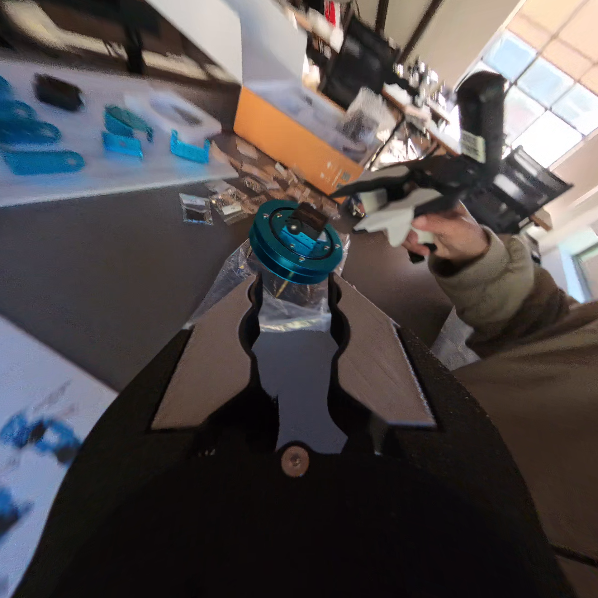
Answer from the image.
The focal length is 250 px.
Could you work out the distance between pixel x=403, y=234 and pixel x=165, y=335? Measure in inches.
Approximately 11.4 inches.
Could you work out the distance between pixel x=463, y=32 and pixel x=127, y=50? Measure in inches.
Approximately 241.1 inches.
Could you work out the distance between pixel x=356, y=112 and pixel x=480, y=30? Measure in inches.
Approximately 247.3 inches.
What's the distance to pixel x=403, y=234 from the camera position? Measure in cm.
I'd estimate 30.8 centimetres.
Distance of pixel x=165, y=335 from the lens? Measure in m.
Maybe 0.247 metres.
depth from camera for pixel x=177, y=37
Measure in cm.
Roughly 288.5 centimetres from the viewpoint.
